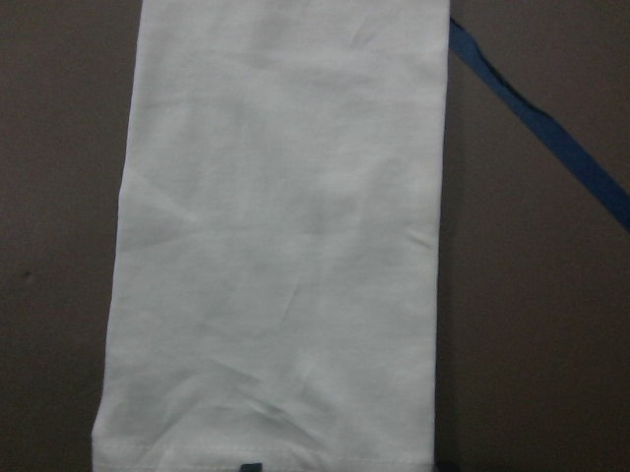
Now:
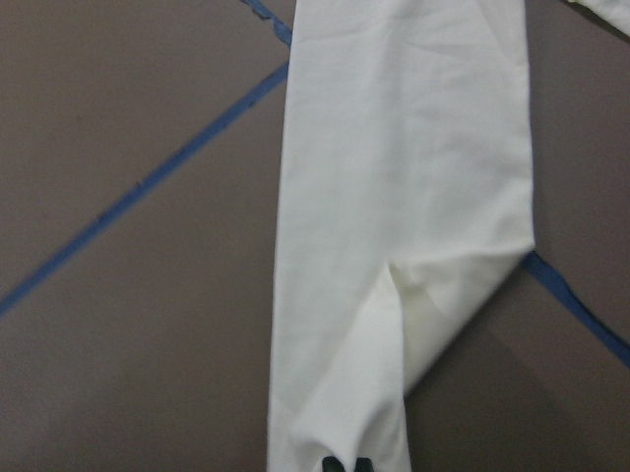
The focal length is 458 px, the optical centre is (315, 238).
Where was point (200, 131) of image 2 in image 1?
out of view
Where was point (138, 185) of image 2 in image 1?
out of view
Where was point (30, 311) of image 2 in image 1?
out of view
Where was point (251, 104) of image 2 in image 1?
out of view
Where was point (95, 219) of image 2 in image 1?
out of view
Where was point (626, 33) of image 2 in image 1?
out of view
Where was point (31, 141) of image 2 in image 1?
out of view
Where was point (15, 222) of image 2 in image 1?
out of view
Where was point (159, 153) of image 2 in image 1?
out of view
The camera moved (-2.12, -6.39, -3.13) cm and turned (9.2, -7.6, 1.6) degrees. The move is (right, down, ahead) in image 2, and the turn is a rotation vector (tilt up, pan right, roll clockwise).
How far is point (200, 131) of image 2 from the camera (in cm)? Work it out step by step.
In image 1: out of view, so can't triangulate
Depth ≈ 28.5 cm
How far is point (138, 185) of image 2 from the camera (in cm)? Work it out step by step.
In image 1: out of view, so can't triangulate
Depth ≈ 28.1 cm
